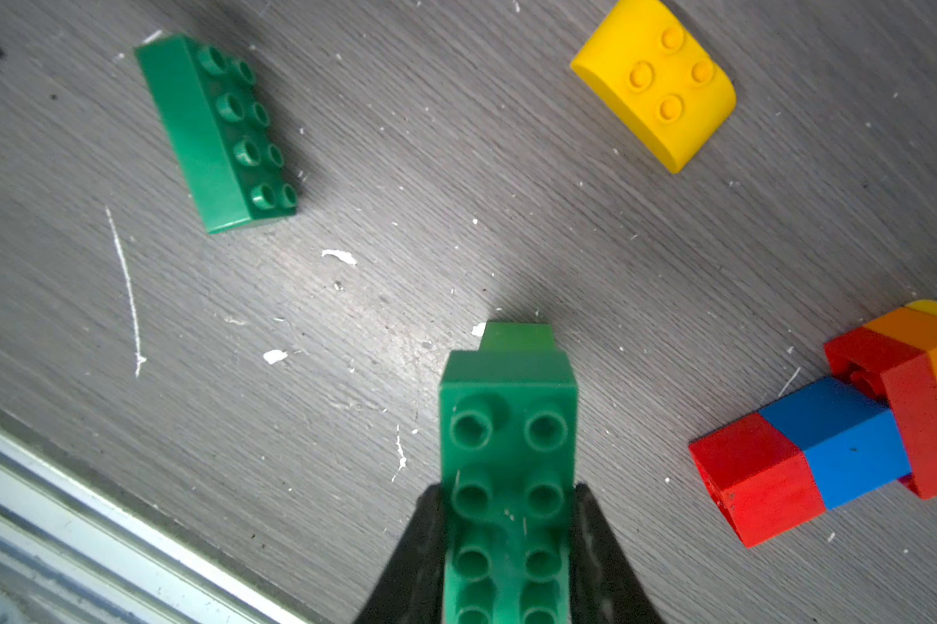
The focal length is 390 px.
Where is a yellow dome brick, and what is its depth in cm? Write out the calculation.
Position in the image: (657, 78)
Opposite edges: (603, 21), (711, 135)
Size in the image = √((711 - 603)² + (135 - 21)²) = 157 px
Physical size ≈ 5.8 cm
Distance = focal length × physical size / size in the image = 390 × 5.8 / 157 = 14.4 cm
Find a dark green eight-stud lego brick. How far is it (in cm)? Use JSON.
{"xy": [220, 132], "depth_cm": 14.0}
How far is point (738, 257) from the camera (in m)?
0.176
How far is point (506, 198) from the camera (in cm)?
17.2
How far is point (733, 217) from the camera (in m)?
0.172
